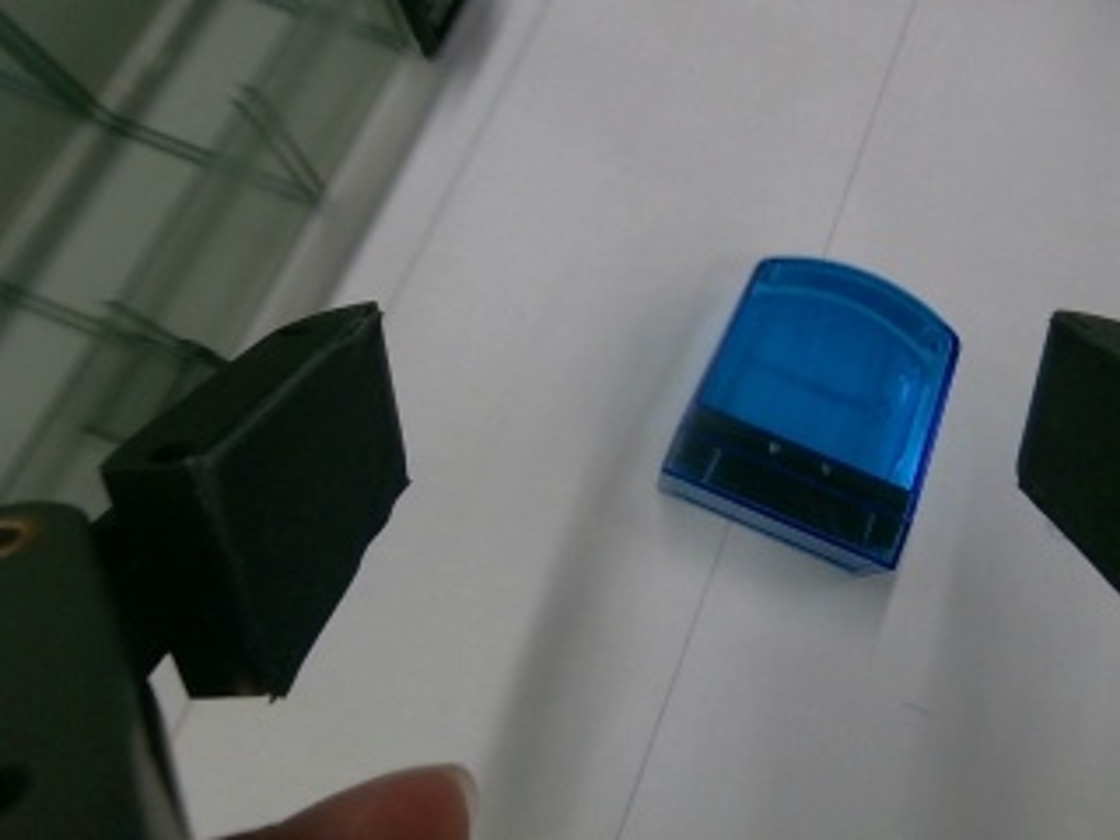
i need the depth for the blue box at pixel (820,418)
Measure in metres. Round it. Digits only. 0.16
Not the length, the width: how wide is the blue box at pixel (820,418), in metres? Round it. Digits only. 0.05
